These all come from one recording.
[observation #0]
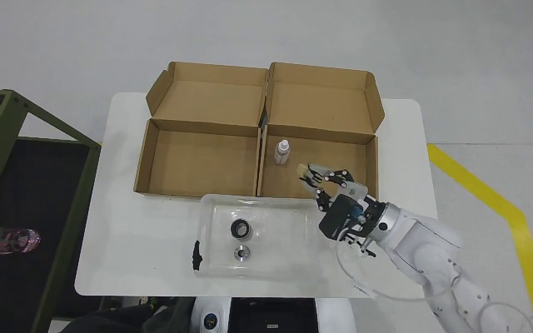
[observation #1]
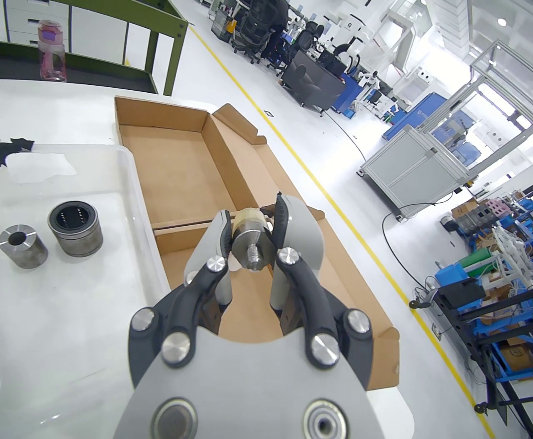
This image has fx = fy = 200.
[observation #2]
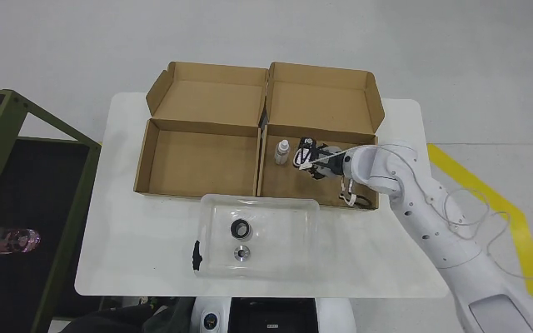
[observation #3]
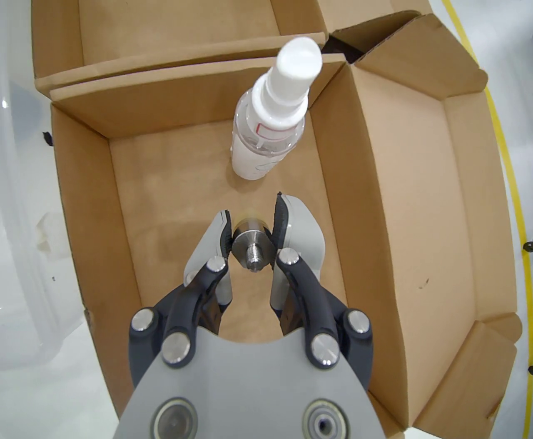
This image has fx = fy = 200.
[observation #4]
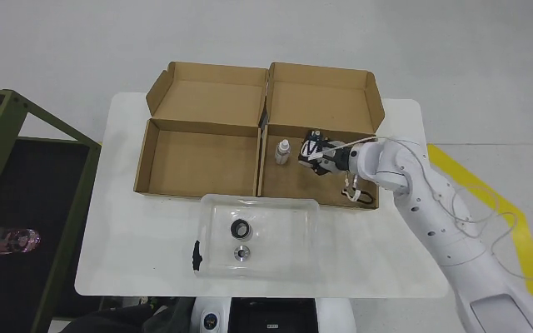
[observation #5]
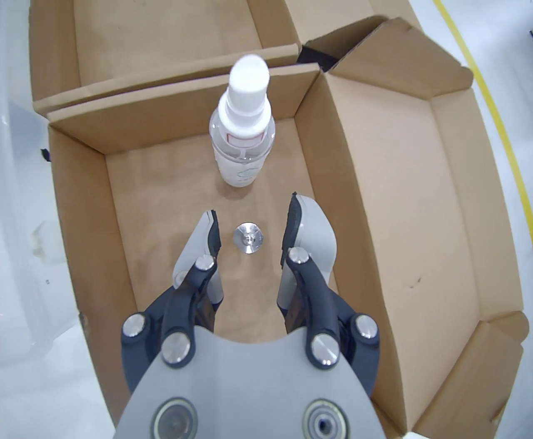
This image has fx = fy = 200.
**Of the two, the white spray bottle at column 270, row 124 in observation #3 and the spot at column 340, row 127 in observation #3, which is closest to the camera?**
the white spray bottle at column 270, row 124 in observation #3

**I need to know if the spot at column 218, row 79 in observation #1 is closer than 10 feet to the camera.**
yep

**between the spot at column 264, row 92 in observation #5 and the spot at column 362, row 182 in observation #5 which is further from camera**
the spot at column 362, row 182 in observation #5

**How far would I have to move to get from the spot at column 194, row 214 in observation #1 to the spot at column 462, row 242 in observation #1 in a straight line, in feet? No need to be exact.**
around 18 feet

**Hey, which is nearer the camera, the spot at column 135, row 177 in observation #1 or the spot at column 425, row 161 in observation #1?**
the spot at column 135, row 177 in observation #1

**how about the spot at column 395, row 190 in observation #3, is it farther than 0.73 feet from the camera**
nope

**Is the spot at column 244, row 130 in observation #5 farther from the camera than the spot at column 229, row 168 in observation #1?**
nope

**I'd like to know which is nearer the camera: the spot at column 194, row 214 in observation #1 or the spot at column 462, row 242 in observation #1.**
the spot at column 194, row 214 in observation #1

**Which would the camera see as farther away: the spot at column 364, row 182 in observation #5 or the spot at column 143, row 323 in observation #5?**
the spot at column 364, row 182 in observation #5

